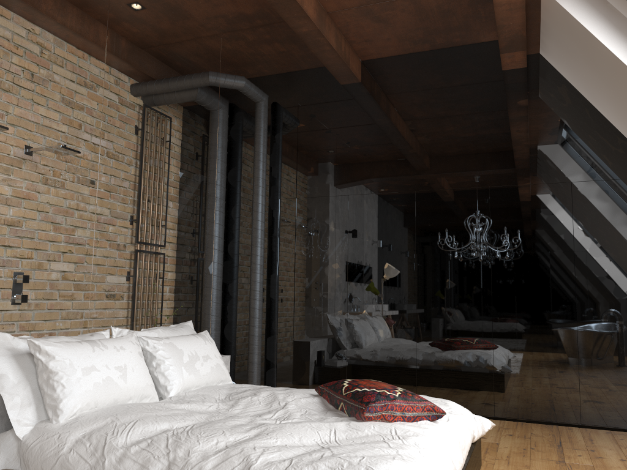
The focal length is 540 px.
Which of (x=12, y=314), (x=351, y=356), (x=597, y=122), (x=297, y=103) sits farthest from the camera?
(x=297, y=103)

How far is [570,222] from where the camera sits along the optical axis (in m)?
4.56

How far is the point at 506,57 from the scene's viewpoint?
15.3 feet

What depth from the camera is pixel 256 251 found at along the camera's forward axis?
5366 mm

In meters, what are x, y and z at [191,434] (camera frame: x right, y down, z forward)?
(-0.52, 0.85, 2.30)

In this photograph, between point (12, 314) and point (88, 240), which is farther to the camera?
point (88, 240)

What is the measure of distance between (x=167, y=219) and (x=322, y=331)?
194 centimetres

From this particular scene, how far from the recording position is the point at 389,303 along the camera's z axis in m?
5.06

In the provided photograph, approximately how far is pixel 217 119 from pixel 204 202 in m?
0.80

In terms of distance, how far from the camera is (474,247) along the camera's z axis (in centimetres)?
483

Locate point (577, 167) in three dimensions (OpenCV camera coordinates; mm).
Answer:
(2229, -572, 4592)

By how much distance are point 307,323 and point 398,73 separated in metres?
2.60

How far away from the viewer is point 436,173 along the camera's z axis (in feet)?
16.5

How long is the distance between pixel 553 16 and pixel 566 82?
886 millimetres

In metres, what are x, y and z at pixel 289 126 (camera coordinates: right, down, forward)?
(-0.25, -1.13, 5.66)

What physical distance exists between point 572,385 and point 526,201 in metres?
1.57

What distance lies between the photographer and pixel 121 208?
373 centimetres

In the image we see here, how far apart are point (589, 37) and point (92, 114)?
11.1 ft

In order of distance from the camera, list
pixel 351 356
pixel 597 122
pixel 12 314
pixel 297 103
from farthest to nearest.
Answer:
pixel 297 103, pixel 351 356, pixel 597 122, pixel 12 314

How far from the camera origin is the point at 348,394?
2854 millimetres

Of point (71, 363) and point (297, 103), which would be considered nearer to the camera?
point (71, 363)

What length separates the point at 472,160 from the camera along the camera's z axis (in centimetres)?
492
